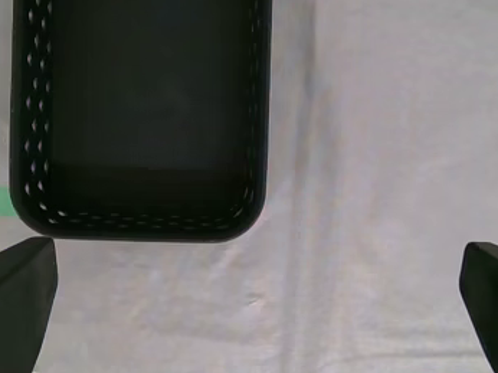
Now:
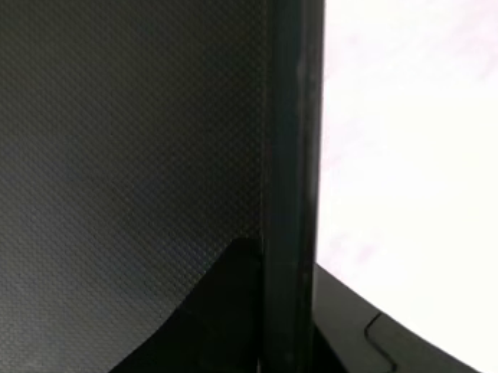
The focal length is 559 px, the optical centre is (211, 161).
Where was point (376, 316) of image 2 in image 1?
on the gripper
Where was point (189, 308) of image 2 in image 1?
on the gripper
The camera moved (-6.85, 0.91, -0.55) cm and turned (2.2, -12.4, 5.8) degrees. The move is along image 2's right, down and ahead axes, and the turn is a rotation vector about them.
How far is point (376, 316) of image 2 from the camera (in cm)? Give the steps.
In image 1: it moves with the camera, so can't triangulate
Depth by eye ≈ 7.2 cm
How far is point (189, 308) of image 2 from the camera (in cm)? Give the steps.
In image 1: it moves with the camera, so can't triangulate
Depth by eye ≈ 7.4 cm
